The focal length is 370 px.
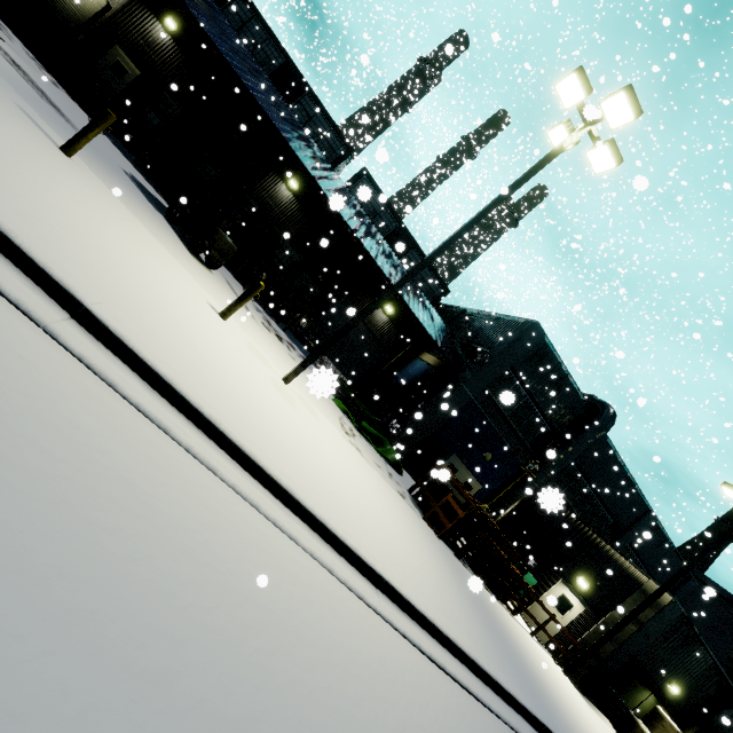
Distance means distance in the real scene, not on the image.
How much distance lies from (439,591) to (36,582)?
273 inches

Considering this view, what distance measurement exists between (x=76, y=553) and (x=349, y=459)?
695 cm

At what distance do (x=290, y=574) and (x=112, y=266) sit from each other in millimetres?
4532

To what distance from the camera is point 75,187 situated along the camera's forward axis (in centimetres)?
601

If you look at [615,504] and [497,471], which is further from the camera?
[615,504]

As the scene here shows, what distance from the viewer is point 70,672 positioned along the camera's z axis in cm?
171

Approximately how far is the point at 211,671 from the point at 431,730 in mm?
3071

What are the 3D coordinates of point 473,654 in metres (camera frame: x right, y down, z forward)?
(1.75, 4.70, 5.98)

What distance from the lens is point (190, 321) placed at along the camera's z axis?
6.07 m

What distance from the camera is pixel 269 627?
299 centimetres

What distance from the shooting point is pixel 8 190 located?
394 cm

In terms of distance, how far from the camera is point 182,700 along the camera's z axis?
80.0 inches

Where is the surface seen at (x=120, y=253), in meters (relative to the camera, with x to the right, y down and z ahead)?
(-3.74, -1.72, 5.58)

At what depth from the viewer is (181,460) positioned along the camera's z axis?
11.8ft

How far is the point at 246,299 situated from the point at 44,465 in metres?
6.23

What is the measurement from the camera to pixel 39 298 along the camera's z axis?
340 cm

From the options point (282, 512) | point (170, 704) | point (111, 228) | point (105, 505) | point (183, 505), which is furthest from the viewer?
point (111, 228)

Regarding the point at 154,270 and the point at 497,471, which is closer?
the point at 154,270

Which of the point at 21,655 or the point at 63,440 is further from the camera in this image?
the point at 63,440

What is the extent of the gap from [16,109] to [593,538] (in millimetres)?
23580

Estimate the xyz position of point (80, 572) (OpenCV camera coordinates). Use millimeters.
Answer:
(-1613, 1160, 2068)

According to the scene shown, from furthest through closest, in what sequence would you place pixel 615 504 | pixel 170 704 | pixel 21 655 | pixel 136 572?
pixel 615 504 > pixel 136 572 > pixel 170 704 > pixel 21 655

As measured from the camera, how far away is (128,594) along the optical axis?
7.23 ft
